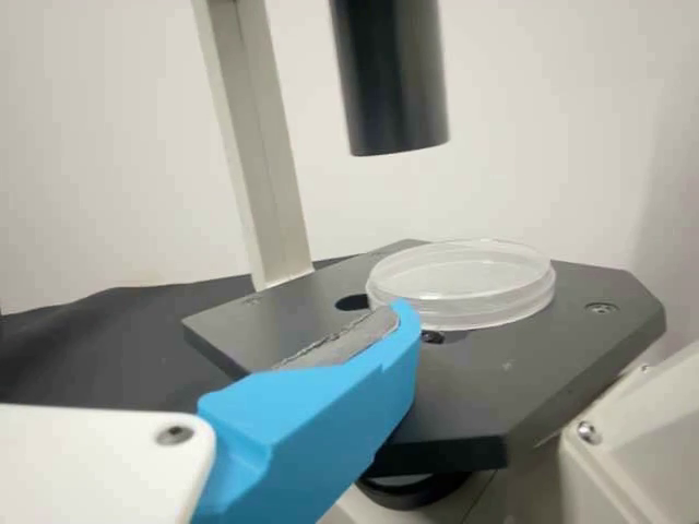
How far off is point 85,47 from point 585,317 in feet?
2.888

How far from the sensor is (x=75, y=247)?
0.909 metres

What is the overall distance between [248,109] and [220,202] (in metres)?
0.608

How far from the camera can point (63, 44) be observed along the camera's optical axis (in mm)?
789

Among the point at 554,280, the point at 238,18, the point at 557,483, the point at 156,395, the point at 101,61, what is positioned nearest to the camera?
the point at 557,483

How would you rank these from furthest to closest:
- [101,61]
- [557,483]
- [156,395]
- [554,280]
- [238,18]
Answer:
[101,61] → [156,395] → [238,18] → [554,280] → [557,483]

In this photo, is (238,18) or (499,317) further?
(238,18)

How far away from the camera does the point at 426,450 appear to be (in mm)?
142

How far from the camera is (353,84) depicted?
197mm

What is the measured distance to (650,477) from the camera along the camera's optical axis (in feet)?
0.430

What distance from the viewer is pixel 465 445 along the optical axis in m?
0.139

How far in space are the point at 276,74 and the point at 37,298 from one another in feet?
2.869

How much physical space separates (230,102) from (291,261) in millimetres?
107

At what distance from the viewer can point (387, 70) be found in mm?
190

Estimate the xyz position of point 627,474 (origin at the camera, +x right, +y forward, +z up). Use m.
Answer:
(0.080, 0.136, -0.060)

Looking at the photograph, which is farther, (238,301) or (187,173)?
(187,173)

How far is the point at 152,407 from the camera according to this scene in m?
0.494

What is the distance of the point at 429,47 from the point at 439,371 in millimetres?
127

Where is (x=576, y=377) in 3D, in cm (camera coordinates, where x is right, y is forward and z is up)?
(7.5, 15.5, -3.7)

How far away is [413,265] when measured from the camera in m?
0.256

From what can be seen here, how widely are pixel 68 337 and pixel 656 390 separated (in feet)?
2.334

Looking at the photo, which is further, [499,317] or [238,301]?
[238,301]

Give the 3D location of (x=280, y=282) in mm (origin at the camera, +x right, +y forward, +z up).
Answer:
(-43, 318, -13)
